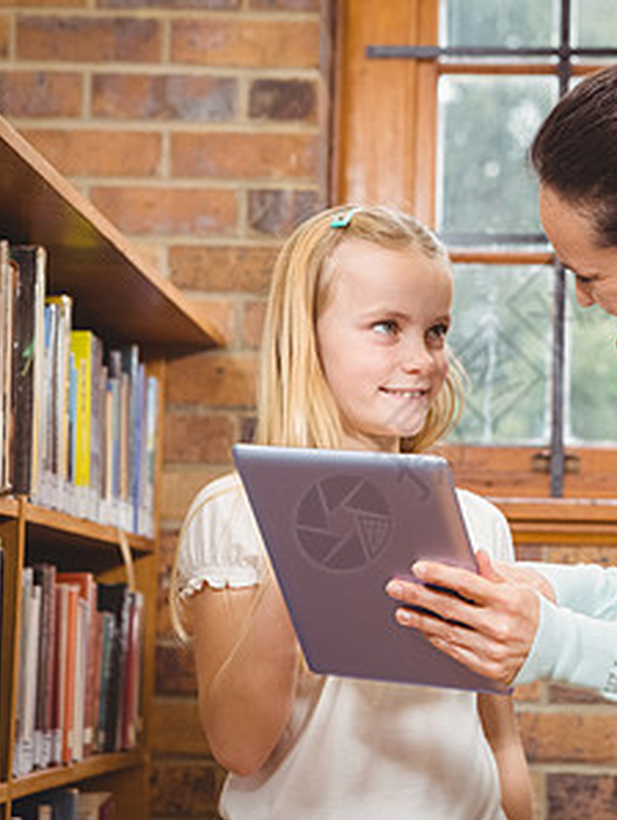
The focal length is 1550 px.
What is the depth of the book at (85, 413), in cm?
214.6
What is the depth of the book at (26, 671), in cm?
191.5
